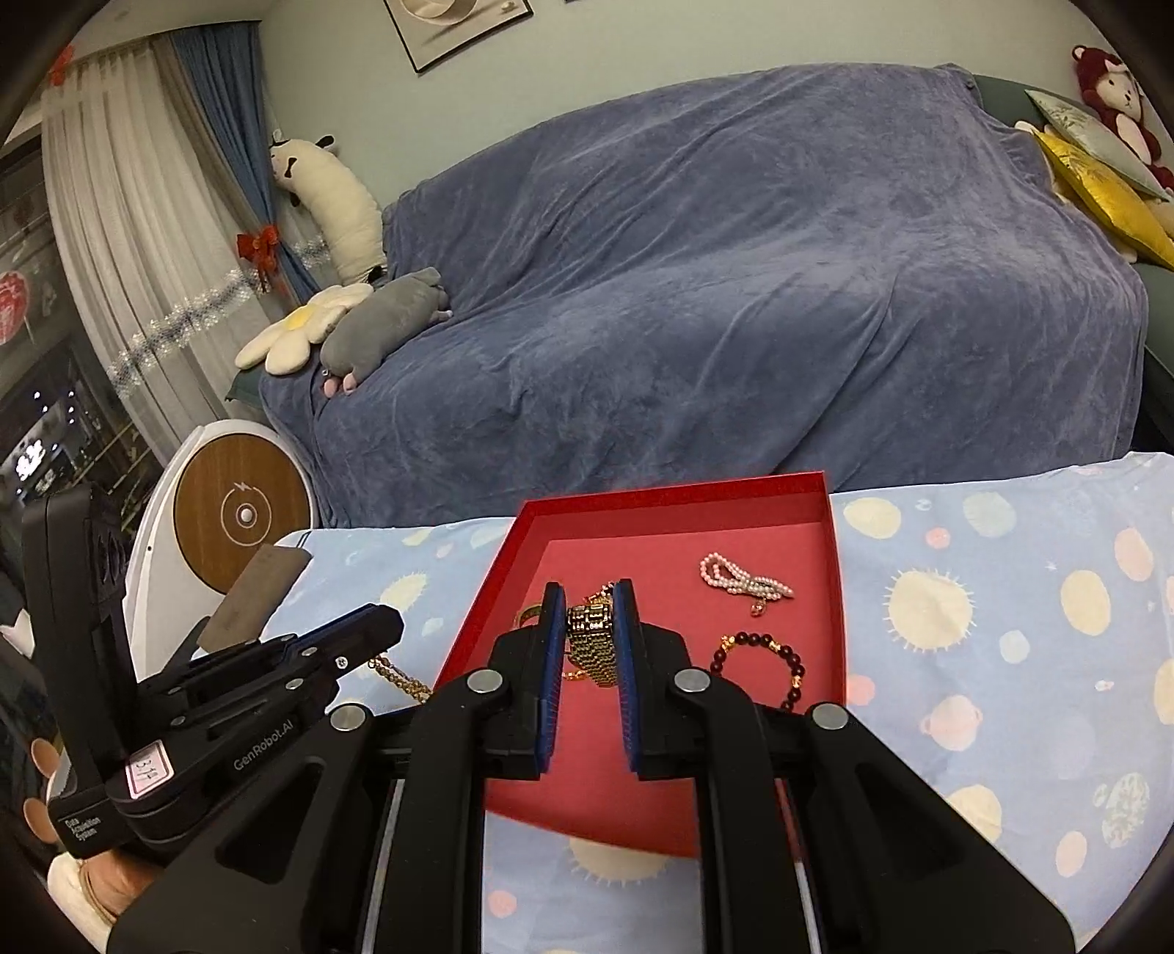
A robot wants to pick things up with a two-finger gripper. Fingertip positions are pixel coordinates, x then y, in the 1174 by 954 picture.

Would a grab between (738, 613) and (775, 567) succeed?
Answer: Yes

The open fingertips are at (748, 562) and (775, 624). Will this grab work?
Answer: No

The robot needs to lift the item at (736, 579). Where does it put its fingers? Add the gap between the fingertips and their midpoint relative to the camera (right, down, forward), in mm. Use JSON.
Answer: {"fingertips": [[733, 612], [762, 559]], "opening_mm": 47, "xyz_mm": [108, 73, 285]}

